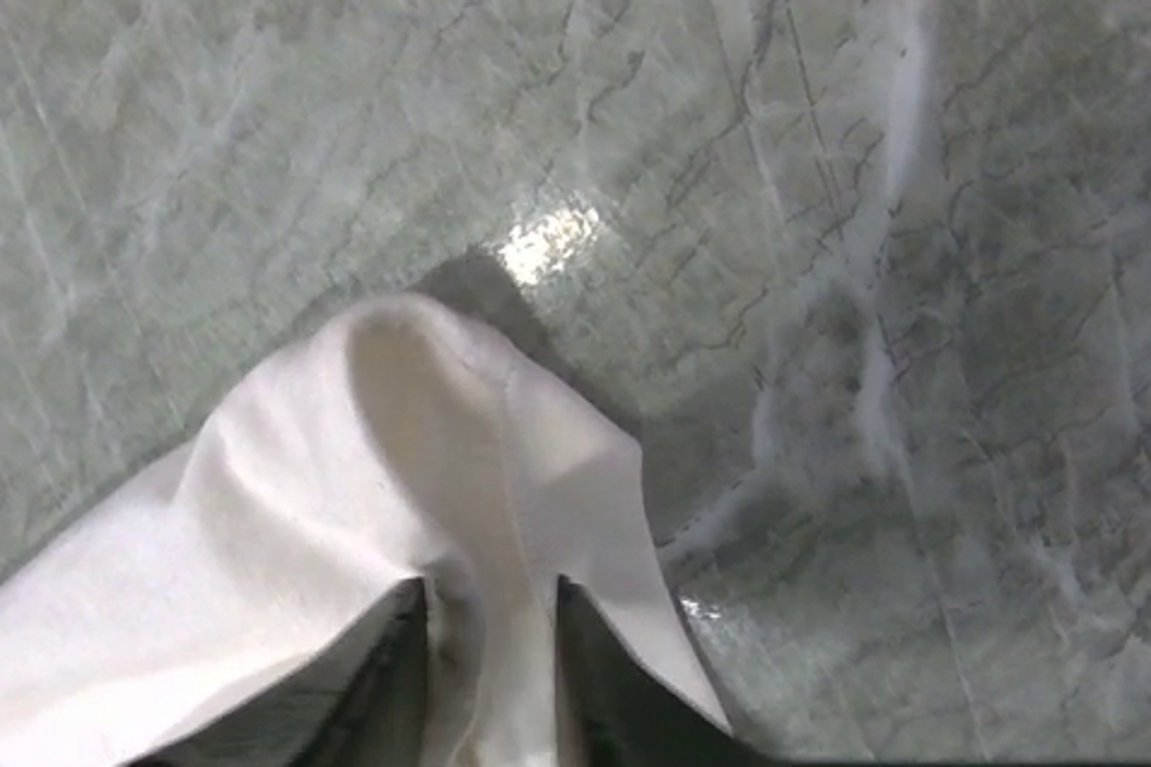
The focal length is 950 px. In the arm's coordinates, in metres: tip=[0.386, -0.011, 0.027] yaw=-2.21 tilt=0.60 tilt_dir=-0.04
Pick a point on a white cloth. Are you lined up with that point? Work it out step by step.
White cloth: pixel (396, 445)
Spot straight below the gripper: (496, 595)
Error right in the picture ≈ -0.015 m
Error up in the picture ≈ 0.024 m
Picture right, in the arm's axes = (cos(yaw), sin(yaw)) = (cos(-2.21), sin(-2.21)) = (-0.597, -0.803)
Picture up, in the arm's axes = (-sin(yaw), cos(yaw)) = (0.803, -0.597)
Move = error right × picture right + error up × picture up = -0.015 × (-0.597, -0.803) + 0.024 × (0.803, -0.597) = (0.028, -0.002) m
New position = tip + move = (0.386, -0.011) + (0.028, -0.002) = (0.414, -0.013) m
Distance to move = √(0.028² + (-0.002)²) = 0.028 m
Lined up (within 0.02 m)? 0.028 ≥ 0.02, so no
